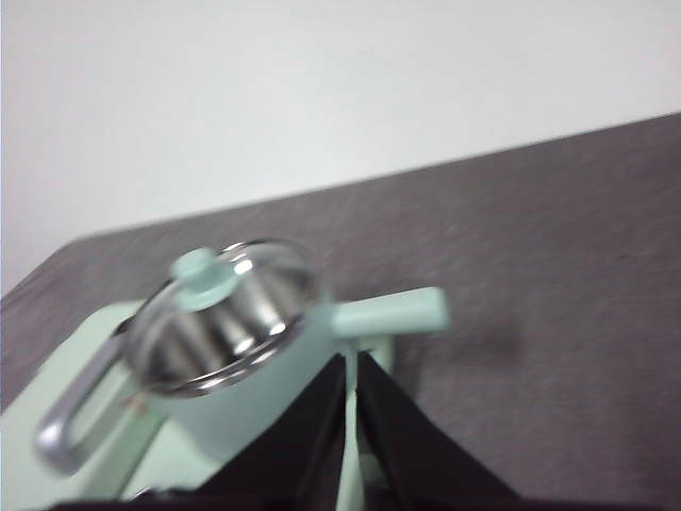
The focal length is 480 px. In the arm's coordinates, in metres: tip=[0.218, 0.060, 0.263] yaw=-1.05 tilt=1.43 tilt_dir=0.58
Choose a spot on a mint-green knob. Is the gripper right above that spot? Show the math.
Mint-green knob: pixel (206, 281)
Going straight down, the gripper lands: below the picture
Error right in the picture ~ -0.132 m
Error up in the picture ~ 0.191 m
Picture right, in the arm's axes = (cos(yaw), sin(yaw)) = (cos(-1.05), sin(-1.05)) = (0.498, -0.867)
Picture up, in the arm's axes = (-sin(yaw), cos(yaw)) = (0.867, 0.498)
Move = error right * picture right + error up * picture up = -0.132 * (0.498, -0.867) + 0.191 * (0.867, 0.498) = (0.100, 0.210) m
New position = tip + move = (0.218, 0.060) + (0.100, 0.210) = (0.318, 0.270) m
Length of the move = sqrt(0.100**2 + 0.210**2) = 0.233 m
Lined up (within 0.02 m)? 0.233 >= 0.02, so no
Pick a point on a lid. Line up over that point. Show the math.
Lid: pixel (232, 308)
Going straight down, the gripper lands: below the picture
Error right in the picture ~ -0.121 m
Error up in the picture ~ 0.181 m
Picture right, in the arm's axes = (cos(yaw), sin(yaw)) = (cos(-1.05), sin(-1.05)) = (0.498, -0.867)
Picture up, in the arm's axes = (-sin(yaw), cos(yaw)) = (0.867, 0.498)
Move = error right * picture right + error up * picture up = -0.121 * (0.498, -0.867) + 0.181 * (0.867, 0.498) = (0.097, 0.195) m
New position = tip + move = (0.218, 0.060) + (0.097, 0.195) = (0.315, 0.255) m
Length of the move = sqrt(0.097**2 + 0.195**2) = 0.218 m
Lined up before moving (within 0.02 m)? 0.218 >= 0.02, so no
